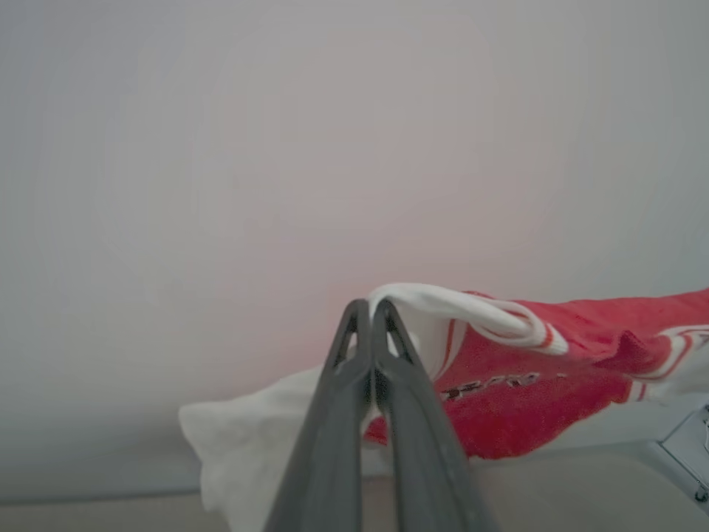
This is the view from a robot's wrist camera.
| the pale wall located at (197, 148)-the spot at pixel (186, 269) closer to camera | The pale wall located at (197, 148). |
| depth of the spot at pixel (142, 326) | 28.4cm. |
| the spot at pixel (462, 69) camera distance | 24.3cm. |
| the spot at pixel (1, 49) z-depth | 18.3cm. |
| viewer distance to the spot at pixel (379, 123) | 24.7cm. |
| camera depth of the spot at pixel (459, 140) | 26.8cm. |
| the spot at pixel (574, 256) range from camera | 35.8cm. |
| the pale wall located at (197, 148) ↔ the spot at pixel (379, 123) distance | 11.8cm. |
